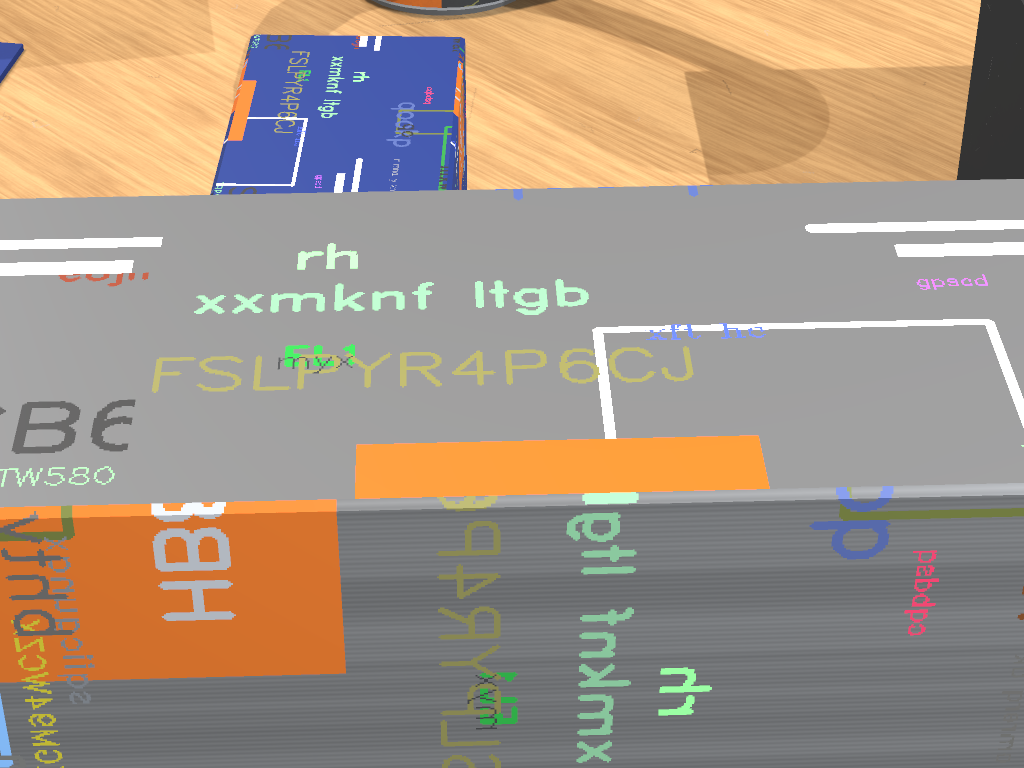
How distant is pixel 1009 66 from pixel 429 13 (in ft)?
0.848

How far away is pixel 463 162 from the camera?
40.2 cm

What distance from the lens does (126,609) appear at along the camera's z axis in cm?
21.4

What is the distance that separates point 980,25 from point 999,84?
0.026 m

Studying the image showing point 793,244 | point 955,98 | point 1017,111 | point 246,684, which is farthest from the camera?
point 955,98

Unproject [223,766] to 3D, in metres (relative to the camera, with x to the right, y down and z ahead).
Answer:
(-0.029, 0.039, 0.227)

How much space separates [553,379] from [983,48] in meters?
0.401

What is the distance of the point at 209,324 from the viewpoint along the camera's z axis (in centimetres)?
23.2

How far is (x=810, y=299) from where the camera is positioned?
23.6cm

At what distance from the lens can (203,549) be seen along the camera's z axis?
21.0 centimetres

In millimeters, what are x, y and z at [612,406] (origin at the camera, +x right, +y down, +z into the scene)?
(10, 2, 220)

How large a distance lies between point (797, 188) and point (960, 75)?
50.3 cm

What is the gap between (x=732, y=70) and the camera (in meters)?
0.739

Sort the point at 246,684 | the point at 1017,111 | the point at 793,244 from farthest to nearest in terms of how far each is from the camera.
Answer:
the point at 1017,111
the point at 793,244
the point at 246,684

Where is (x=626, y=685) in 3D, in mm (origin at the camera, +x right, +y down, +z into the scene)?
(11, 30, 223)

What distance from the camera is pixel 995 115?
1.920 ft

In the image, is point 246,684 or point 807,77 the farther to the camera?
point 807,77

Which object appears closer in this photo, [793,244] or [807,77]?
[793,244]

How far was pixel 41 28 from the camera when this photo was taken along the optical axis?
2.506 feet

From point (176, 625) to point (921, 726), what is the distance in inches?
3.01

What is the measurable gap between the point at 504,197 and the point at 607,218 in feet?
0.041

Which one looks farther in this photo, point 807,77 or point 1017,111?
point 807,77

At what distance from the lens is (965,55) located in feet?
2.455
